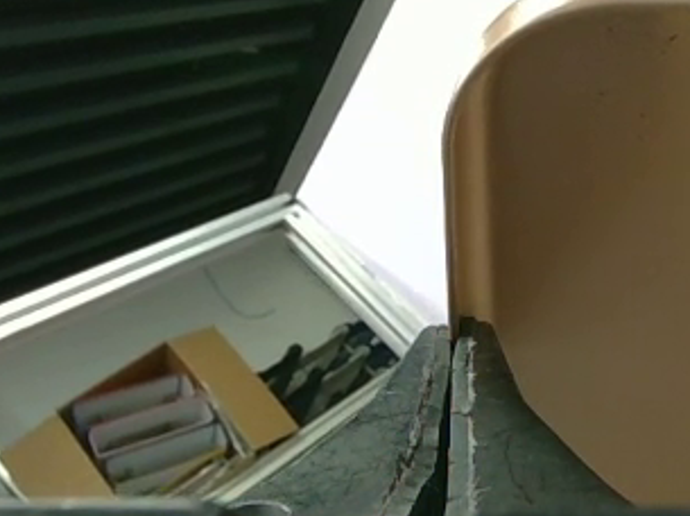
### Camera-wise, the spot at (32, 130) or the spot at (125, 281), which is closer?
The spot at (125, 281)

### Quick one: depth of the spot at (627, 46)?
13.3 cm

### How far into the scene is the spot at (184, 474), counting from the camera?
184.1 cm

### Estimate depth: the spot at (661, 295).
15.1 cm

### Which of the spot at (263, 225) and the spot at (507, 487) is at the greater distance from the camera?
The spot at (263, 225)

